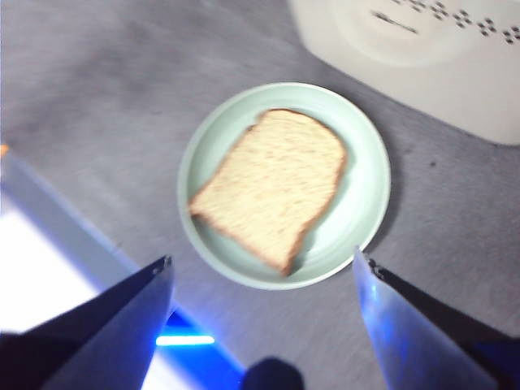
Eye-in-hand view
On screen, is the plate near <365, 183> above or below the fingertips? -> above
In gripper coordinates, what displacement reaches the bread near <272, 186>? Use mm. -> right: 7 mm, down: 47 mm, forward: 213 mm
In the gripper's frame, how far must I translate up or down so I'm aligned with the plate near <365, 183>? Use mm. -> down: 41 mm
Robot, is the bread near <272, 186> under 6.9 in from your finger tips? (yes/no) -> no
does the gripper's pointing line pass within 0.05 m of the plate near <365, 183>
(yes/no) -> no
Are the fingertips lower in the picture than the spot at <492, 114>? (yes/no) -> yes
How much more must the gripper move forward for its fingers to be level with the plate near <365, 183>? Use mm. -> 203 mm
